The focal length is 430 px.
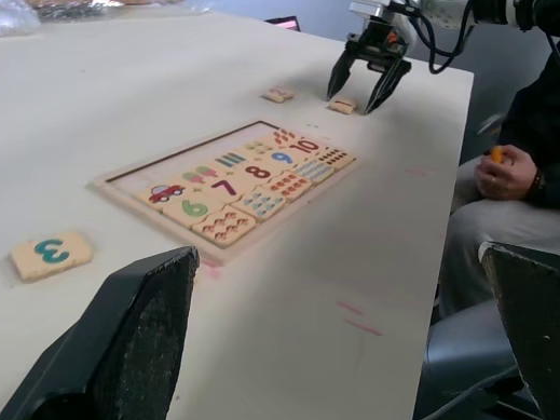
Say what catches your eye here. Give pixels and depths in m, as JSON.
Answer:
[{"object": "seated person", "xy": [543, 171], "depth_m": 0.805}]

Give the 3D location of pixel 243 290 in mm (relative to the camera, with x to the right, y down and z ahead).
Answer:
(-20, 44, 236)

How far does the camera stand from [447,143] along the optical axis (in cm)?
45.8

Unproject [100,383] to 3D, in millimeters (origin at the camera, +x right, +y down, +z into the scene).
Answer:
(-23, 22, 56)

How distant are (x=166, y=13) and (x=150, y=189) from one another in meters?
0.631

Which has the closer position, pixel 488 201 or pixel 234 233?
pixel 234 233

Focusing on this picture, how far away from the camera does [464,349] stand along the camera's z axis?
0.453 meters

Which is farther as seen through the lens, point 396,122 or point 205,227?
point 396,122

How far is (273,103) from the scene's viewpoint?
492 millimetres

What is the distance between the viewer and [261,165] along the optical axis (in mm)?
353

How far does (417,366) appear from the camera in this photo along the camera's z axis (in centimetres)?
20.8

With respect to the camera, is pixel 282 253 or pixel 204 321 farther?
pixel 282 253

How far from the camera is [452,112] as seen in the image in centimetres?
54.5

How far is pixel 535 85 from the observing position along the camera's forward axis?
2.919 ft

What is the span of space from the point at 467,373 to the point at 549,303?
431 millimetres

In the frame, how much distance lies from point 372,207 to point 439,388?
275 mm

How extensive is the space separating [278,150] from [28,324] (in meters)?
0.238

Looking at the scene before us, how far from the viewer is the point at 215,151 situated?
366mm
